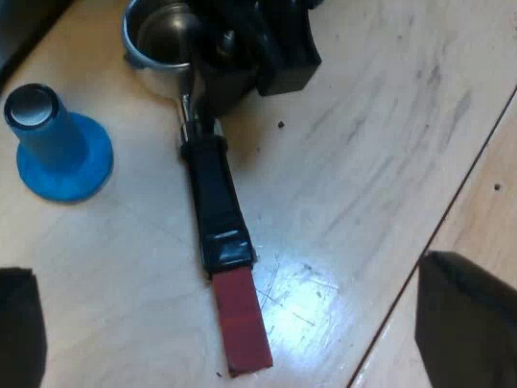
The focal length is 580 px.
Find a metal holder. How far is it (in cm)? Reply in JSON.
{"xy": [160, 32], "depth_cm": 32.9}
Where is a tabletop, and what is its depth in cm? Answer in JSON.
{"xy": [451, 206], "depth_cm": 31.3}
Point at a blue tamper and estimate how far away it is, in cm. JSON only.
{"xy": [57, 146], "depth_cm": 27.4}
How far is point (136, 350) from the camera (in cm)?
29.1
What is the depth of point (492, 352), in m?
0.091
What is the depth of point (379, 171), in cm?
32.0
